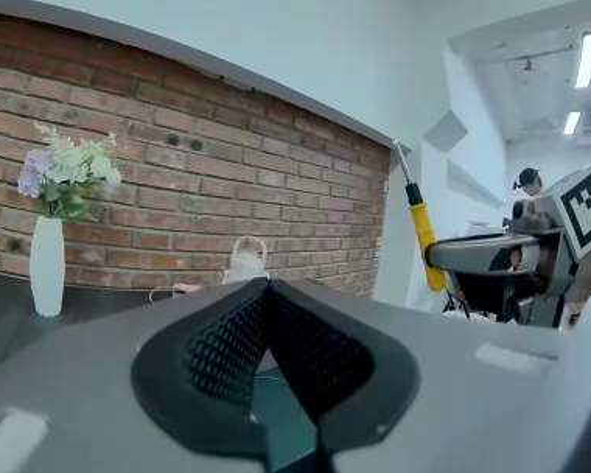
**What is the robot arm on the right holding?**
It is holding a screwdriver.

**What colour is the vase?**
The vase is white.

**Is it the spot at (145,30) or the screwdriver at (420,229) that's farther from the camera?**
the spot at (145,30)

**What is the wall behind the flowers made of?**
Brick.

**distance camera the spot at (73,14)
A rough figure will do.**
roughly 225mm

